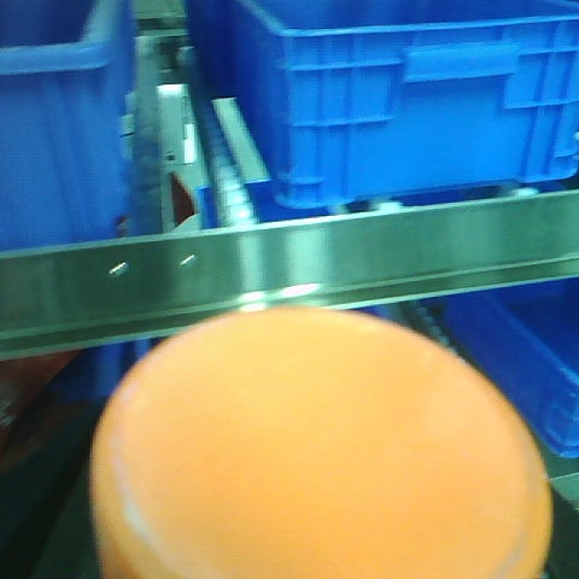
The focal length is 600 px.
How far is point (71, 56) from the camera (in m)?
0.41
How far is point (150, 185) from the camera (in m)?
0.61
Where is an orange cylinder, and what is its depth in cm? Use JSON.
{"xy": [285, 443], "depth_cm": 8.0}
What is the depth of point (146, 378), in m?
0.09
